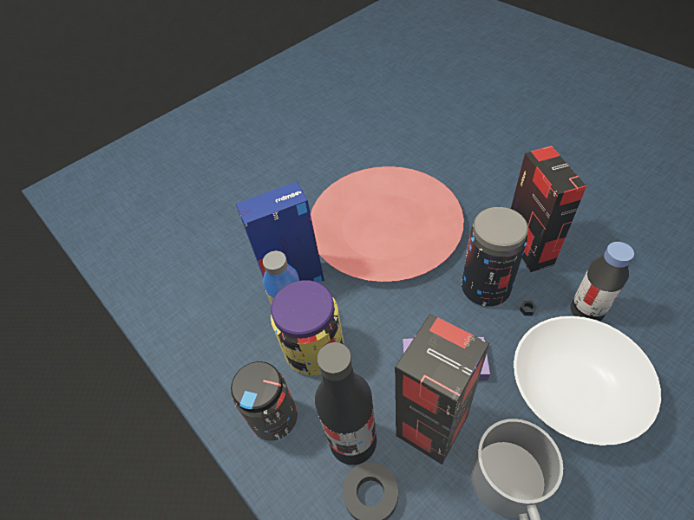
Please tell me the depth of the bottle at (344, 406) as seen from the camera. Use centimeters.
48.1

Please tell me the depth of the box at (283, 230) as seen from the camera. Use centimeters.
65.8

Please tell me the depth of the surface at (50, 178) as seen from the camera. Use centimeters.
99.1

Please tell me the depth of the surface at (523, 264) as seen from the camera. Use centimeters.
76.6

Please tell me the depth of the surface at (481, 295) as seen from the camera. Use centimeters.
70.2

